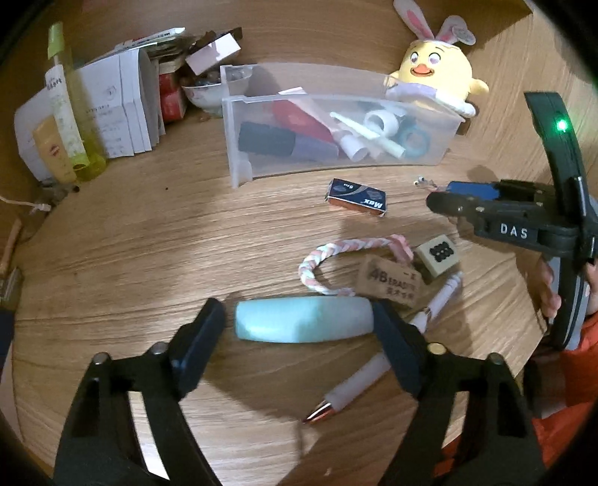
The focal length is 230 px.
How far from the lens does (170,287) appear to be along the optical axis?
0.416 feet

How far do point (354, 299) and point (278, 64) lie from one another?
11.14 inches

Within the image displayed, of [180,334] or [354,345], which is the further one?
[354,345]

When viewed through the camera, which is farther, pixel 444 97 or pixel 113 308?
pixel 444 97

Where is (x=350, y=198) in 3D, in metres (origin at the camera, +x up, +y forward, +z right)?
(0.034, 0.176, 0.041)

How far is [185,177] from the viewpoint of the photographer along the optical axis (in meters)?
0.192

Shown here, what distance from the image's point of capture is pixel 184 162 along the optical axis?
207 millimetres

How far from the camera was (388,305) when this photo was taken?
0.102 m

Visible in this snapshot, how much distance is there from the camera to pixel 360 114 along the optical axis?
0.162m

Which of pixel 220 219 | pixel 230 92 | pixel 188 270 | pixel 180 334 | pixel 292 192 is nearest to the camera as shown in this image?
pixel 180 334

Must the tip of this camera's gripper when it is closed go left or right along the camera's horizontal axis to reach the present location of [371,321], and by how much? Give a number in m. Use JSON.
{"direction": "right", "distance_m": 0.038}

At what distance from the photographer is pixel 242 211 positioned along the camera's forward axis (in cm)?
17.0

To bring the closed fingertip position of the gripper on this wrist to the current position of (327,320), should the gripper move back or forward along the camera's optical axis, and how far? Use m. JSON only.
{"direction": "back", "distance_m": 0.023}

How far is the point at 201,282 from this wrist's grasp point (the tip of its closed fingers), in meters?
0.060

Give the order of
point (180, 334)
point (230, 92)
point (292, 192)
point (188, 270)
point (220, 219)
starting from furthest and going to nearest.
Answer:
1. point (230, 92)
2. point (292, 192)
3. point (220, 219)
4. point (188, 270)
5. point (180, 334)

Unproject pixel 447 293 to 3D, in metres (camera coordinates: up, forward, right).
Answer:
(-0.034, 0.126, 0.098)

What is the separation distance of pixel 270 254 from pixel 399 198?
0.129 meters

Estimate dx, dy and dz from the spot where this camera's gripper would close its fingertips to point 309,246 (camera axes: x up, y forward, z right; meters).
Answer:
(0.032, 0.023, 0.007)

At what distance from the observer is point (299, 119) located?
154mm

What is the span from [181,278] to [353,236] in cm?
12.1

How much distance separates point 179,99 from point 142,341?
28.9 cm

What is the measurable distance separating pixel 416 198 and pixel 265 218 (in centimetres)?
14.2

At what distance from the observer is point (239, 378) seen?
0.100 m

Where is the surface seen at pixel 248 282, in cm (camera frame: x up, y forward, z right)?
(-2.4, 13.4, -3.0)

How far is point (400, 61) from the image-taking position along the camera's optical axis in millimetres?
338

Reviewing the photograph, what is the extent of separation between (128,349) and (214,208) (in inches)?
4.73

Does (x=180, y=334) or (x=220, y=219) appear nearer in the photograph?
(x=180, y=334)
